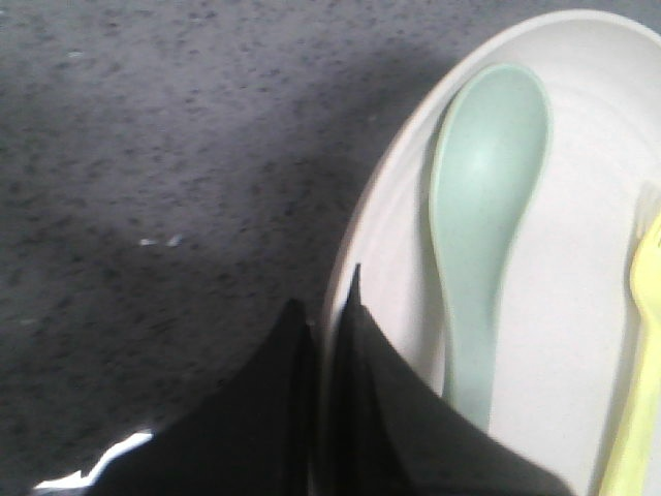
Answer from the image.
Where along the depth axis is pixel (117, 313), counting from the camera?
a. 15.6 centimeters
b. 7.6 centimeters
Answer:
a
Could you estimate how far pixel (111, 35) is from the camera?
a. 16.7 centimeters
b. 4.4 centimeters
c. 6.8 centimeters
d. 10.7 centimeters
Answer:
a
I want to know how far pixel (467, 81) is from the camera.
a. 16.1 centimeters
b. 23.5 centimeters
Answer:
a
What depth would a depth sensor at the camera report for pixel (162, 41)?
a. 28.7 centimeters
b. 10.8 centimeters
c. 6.6 centimeters
d. 17.6 centimeters
Answer:
d
Pixel (222, 301) from pixel (162, 41), distance?
a. 9.2 centimeters
b. 33.0 centimeters
c. 62.8 centimeters
d. 17.4 centimeters
Answer:
a
What's the length of the vector from pixel (111, 35) to pixel (117, 313)?
a. 2.1 centimeters
b. 9.0 centimeters
c. 4.3 centimeters
Answer:
b
How far away from the viewer does pixel (222, 301) sit?
a. 68.6 centimeters
b. 34.5 centimeters
c. 17.4 centimeters
Answer:
c
From the camera, how far is pixel (566, 117)?
a. 19.4 centimeters
b. 11.7 centimeters
Answer:
a
